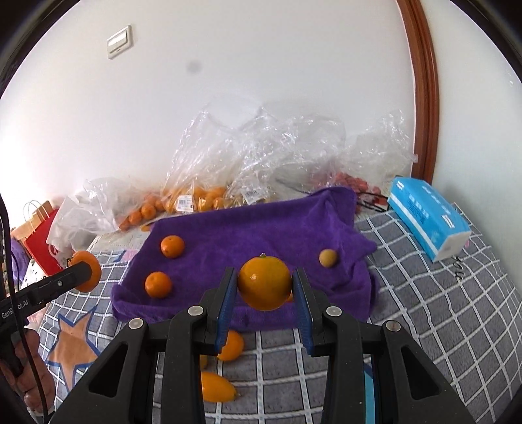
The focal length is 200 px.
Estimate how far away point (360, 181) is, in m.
0.388
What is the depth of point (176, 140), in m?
0.446
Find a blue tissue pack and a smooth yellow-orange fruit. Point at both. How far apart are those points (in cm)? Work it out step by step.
Blue tissue pack: pixel (432, 219), depth ≈ 21.5 cm
Smooth yellow-orange fruit: pixel (263, 279), depth ≈ 10.5 cm
Difference across the image ≈ 24.3 cm
Depth difference = 21.5 - 10.5 = 11.0 cm
Total distance = sqrt(difference across the image^2 + depth difference^2) = sqrt(24.3^2 + 11.0^2) = 26.7 cm
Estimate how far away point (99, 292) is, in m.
0.263
